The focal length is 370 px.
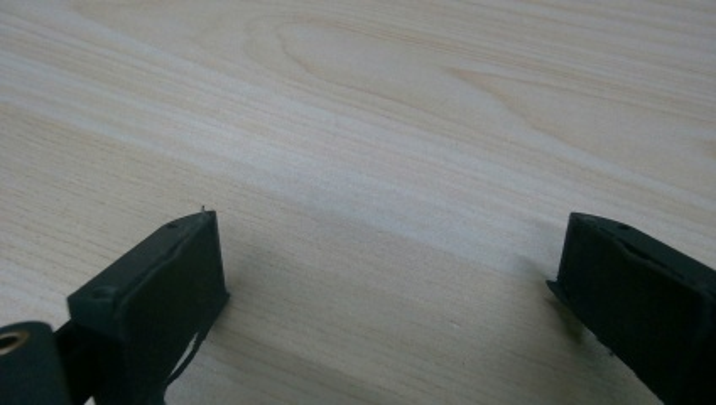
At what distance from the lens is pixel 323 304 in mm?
97

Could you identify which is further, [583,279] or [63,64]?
[63,64]

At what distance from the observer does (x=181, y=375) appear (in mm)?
88

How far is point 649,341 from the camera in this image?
65mm

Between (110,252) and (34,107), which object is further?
(34,107)

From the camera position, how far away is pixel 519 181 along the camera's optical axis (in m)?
0.11

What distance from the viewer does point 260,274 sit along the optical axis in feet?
0.33

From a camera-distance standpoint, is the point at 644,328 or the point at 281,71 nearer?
the point at 644,328

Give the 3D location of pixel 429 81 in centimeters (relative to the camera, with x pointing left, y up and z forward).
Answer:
(-2.7, 4.4, 13.3)

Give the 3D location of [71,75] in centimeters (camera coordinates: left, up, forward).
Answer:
(10.7, 4.8, 13.6)

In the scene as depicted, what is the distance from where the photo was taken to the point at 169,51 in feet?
0.46

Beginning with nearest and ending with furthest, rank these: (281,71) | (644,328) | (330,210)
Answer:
(644,328) → (330,210) → (281,71)

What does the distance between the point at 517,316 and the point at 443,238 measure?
28mm

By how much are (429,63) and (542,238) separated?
0.07 m

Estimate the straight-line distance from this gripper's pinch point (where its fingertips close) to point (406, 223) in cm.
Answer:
0.8

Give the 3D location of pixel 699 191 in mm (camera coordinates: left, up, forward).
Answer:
(-105, 4, 111)

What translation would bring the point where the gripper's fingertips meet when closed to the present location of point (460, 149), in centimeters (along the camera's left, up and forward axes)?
(-2.5, 2.6, 0.7)

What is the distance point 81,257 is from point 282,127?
70 millimetres

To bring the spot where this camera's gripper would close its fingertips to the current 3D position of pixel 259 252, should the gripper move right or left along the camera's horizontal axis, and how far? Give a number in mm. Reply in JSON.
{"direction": "left", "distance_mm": 37}

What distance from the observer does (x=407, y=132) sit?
122mm

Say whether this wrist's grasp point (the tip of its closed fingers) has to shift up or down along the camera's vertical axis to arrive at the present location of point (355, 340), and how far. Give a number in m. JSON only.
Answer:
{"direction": "down", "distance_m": 0.026}

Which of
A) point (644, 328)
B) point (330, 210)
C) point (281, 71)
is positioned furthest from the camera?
point (281, 71)

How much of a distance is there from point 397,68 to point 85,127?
112 mm

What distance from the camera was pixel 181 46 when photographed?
14.2 centimetres

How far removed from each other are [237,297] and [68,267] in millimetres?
50

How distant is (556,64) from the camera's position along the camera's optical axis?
13.6cm

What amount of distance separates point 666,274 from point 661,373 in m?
0.02
